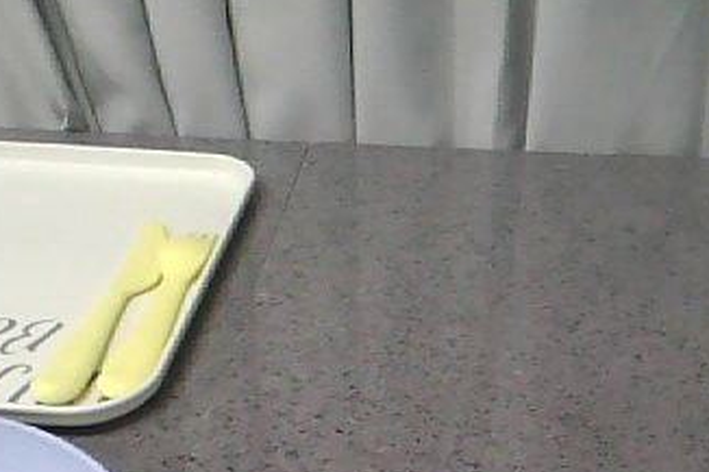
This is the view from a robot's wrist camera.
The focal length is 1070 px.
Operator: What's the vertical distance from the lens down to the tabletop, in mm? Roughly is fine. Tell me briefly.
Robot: The lens's height over the tabletop is 278 millimeters.
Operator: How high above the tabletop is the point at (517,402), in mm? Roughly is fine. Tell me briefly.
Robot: The point at (517,402) is 0 millimeters above the tabletop.
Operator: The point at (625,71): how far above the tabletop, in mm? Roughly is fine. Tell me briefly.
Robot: The point at (625,71) is 55 millimeters above the tabletop.
